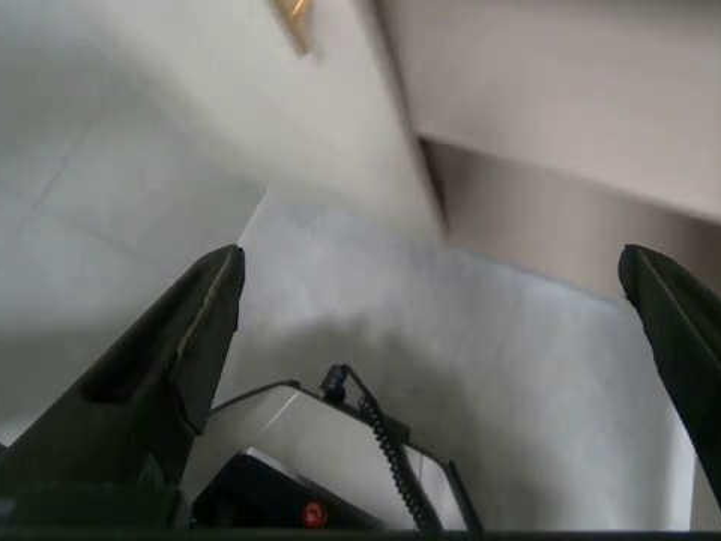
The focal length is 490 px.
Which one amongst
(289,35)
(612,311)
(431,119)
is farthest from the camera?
(612,311)

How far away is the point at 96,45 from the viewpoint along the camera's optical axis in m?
0.608

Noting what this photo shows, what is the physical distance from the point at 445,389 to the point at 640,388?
0.980 ft

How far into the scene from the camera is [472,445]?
77.6cm

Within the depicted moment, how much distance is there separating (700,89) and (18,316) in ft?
2.723

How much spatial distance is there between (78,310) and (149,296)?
111mm

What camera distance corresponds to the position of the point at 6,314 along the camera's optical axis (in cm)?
65.7

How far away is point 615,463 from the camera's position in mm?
692

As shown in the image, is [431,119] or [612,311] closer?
[431,119]

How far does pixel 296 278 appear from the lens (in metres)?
0.966

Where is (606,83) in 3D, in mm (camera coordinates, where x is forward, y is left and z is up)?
(468, -246, 187)

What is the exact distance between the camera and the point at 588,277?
26.70 inches

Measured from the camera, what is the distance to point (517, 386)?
76.7 centimetres

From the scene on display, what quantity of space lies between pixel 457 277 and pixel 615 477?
39.0 cm

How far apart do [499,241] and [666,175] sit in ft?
1.074

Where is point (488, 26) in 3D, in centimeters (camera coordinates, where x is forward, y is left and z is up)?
(52.7, -14.2, 26.8)

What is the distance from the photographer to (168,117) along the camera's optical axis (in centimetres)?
72.8

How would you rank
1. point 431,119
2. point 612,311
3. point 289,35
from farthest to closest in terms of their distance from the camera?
point 612,311
point 431,119
point 289,35

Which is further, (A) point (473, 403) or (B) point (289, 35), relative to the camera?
(A) point (473, 403)

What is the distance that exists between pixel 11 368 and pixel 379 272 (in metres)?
0.561

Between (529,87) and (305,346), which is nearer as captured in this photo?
(529,87)

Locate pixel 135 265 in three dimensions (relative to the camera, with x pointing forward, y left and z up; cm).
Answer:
(78.6, 34.3, 0.8)

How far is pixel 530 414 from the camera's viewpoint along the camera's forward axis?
2.464 ft
